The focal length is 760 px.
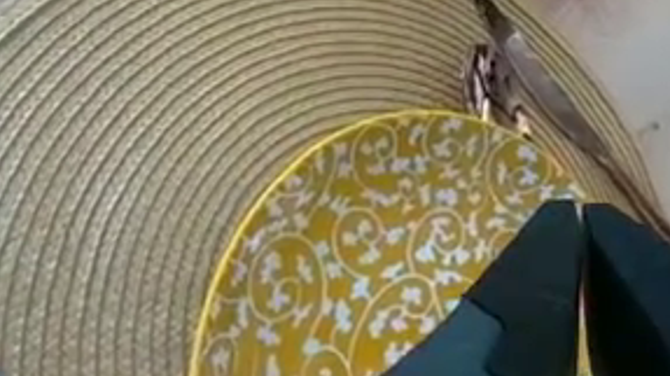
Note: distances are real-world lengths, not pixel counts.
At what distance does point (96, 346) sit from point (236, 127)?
8.9 centimetres

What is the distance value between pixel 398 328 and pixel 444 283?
2.9cm

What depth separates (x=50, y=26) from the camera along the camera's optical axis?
0.28 metres

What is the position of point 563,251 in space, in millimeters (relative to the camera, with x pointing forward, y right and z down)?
(84, 26, 7)

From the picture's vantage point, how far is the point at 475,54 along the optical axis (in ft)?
1.16

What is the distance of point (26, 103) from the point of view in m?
0.27

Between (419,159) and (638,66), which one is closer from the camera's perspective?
(419,159)

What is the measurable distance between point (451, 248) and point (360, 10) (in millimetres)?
113

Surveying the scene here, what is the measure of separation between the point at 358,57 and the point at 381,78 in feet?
0.05

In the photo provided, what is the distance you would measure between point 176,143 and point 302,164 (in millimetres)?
45

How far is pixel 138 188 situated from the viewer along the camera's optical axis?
0.910 feet

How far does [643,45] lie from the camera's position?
17.25 inches

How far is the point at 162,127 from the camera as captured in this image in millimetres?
286

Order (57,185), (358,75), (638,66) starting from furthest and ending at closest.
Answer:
(638,66)
(358,75)
(57,185)

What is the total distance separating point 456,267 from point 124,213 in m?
0.13

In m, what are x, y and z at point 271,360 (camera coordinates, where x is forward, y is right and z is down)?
(0.277, -0.020, 0.058)

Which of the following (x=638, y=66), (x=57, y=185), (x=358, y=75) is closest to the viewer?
(x=57, y=185)

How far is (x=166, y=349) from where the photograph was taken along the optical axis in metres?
0.27

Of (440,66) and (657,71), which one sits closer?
(440,66)

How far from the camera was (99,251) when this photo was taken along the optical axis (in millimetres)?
268

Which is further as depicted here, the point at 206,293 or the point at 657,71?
the point at 657,71

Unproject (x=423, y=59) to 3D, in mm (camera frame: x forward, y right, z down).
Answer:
(350, 41, -60)

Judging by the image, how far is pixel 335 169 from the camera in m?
0.30
